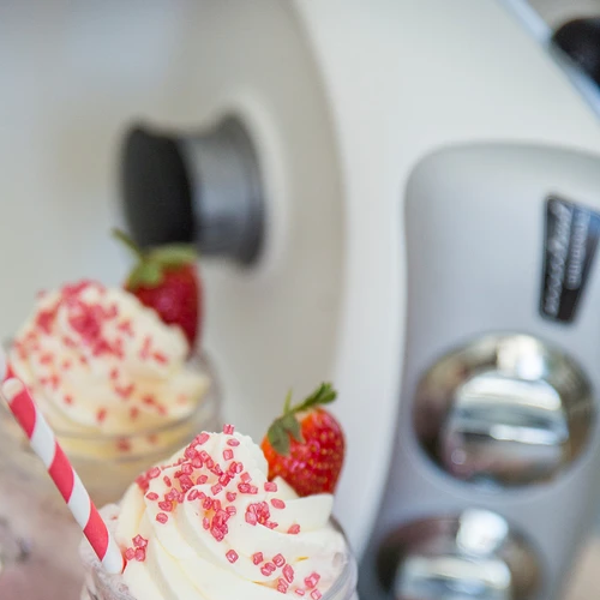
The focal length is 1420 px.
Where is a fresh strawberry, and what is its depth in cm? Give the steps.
Position in the image: (167, 285)
Endpoints: (117, 229), (197, 340)
Apparent span = sqrt((197 - 117)^2 + (340 - 229)^2) = 137 px
True span ≈ 4.5 cm
Distance from the camera = focal length * true span / apparent span = 1420 * 4.5 / 137 = 46.6 cm
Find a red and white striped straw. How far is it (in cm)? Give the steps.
Position in the image: (61, 472)
Endpoints: (9, 381), (119, 570)
Apparent span = sqrt((119 - 9)^2 + (570 - 381)^2) = 219 px
True span ≈ 5.3 cm
Distance from the camera = focal length * true span / apparent span = 1420 * 5.3 / 219 = 34.4 cm
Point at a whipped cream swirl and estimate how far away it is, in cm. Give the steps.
Position in the image: (225, 537)
Endpoints: (114, 513), (340, 563)
Apparent span = sqrt((340 - 114)^2 + (563 - 513)^2) = 231 px
True span ≈ 5.8 cm
Distance from the camera = focal length * true span / apparent span = 1420 * 5.8 / 231 = 35.7 cm
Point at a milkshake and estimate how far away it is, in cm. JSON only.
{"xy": [12, 491], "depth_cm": 44.8}
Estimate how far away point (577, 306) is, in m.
0.44
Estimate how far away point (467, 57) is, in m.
0.47
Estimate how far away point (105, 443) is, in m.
0.43
